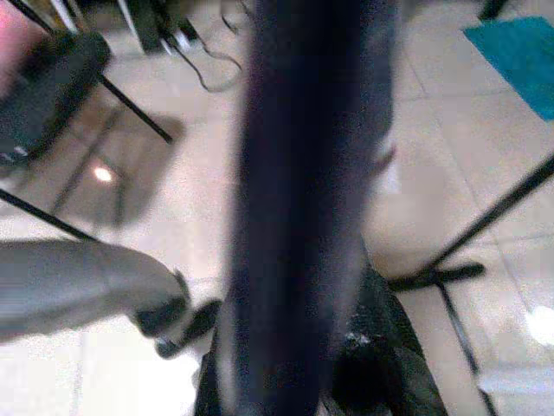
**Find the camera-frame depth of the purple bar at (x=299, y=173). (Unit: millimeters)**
80 millimeters

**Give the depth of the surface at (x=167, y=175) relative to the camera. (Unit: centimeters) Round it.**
100 centimeters

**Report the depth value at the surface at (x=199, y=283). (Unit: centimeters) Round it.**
84 centimeters

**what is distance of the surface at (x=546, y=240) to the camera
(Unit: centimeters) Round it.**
92 centimeters

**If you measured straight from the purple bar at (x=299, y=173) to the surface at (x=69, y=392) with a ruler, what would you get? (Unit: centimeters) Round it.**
96 centimeters

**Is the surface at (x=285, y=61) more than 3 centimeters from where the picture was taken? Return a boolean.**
True

